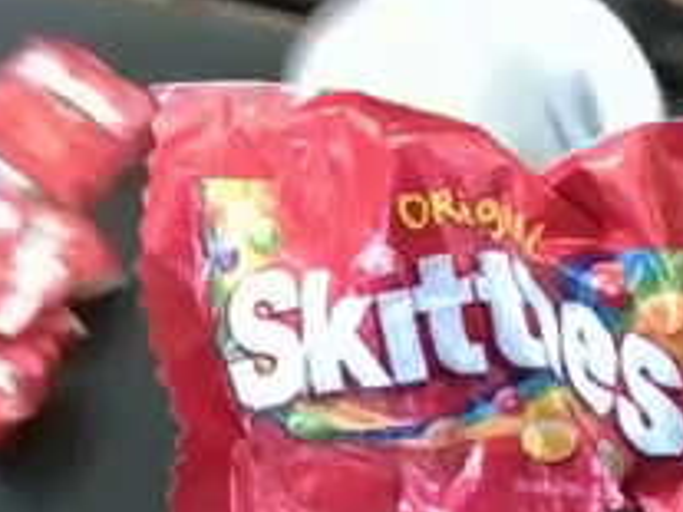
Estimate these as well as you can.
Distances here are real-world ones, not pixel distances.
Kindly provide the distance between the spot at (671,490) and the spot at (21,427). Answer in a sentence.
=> Going straight from the spot at (671,490) to the spot at (21,427) covers 0.437m.
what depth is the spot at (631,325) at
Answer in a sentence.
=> Measured from the camera, the spot at (631,325) is 0.104m away.
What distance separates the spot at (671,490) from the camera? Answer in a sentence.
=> Measured from the camera, the spot at (671,490) is 0.102m away.
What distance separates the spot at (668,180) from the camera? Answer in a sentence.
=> The picture puts the spot at (668,180) at a depth of 0.106m.
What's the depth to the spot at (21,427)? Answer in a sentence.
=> Looking through the camera, the spot at (21,427) is about 0.501m away.
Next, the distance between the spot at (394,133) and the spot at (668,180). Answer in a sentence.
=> From the spot at (394,133) to the spot at (668,180) it is 0.029m.
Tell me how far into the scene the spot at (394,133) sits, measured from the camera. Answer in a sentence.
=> The distance from the camera to the spot at (394,133) comes out to 0.116m.
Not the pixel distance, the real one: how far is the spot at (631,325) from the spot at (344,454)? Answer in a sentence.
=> From the spot at (631,325) to the spot at (344,454) it is 0.036m.
